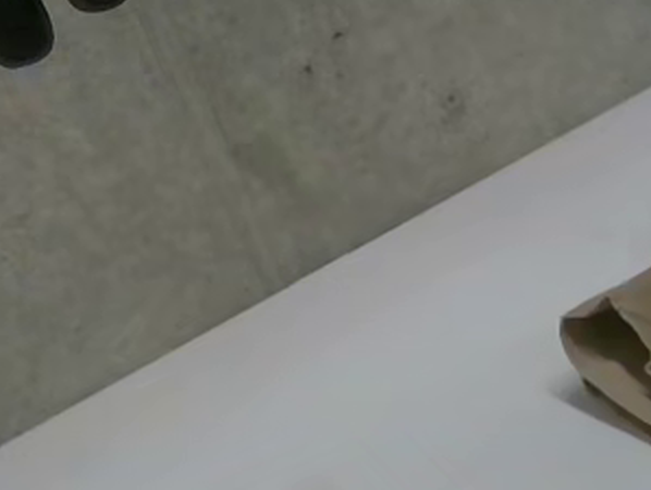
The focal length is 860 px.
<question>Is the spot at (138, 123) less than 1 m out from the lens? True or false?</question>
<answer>true</answer>
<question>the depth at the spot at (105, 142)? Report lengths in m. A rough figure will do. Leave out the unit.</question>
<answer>0.67</answer>
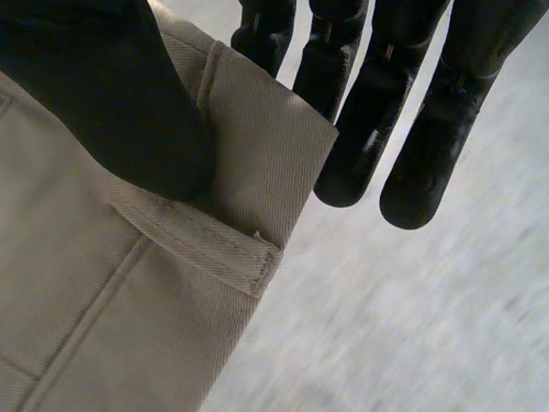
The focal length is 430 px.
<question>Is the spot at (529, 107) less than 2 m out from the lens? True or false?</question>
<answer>true</answer>
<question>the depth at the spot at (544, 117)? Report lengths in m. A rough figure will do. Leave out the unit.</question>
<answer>0.79</answer>
